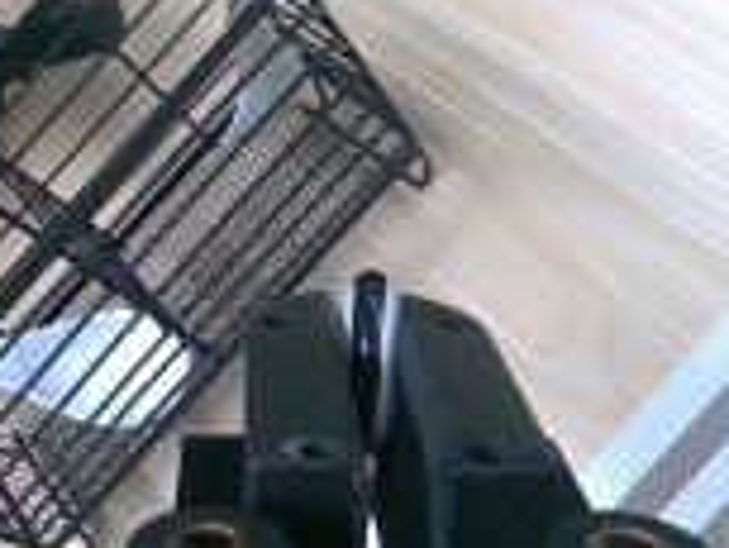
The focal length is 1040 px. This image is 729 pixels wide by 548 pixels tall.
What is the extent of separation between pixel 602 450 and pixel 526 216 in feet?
0.288

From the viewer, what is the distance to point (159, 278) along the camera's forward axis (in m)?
0.430

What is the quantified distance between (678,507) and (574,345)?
0.061m

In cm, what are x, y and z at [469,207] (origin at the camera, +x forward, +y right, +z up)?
(38.4, 3.7, 2.4)

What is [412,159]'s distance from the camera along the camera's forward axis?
0.369 metres

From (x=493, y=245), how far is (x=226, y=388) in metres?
0.114

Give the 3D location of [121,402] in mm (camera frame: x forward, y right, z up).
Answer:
(357, -86, -45)

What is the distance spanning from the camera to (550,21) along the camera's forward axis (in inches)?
15.80

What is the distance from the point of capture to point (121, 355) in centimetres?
35.7

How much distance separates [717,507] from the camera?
1.026 ft

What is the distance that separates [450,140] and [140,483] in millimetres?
177

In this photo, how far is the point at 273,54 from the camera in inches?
13.54

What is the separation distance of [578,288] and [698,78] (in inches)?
3.29

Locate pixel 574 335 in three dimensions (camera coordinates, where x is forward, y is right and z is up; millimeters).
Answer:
(350, 68, -21)

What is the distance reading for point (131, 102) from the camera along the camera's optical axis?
1.565 feet

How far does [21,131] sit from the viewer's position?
1.648 feet

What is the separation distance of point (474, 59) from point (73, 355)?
189mm

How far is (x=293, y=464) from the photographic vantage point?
77 mm
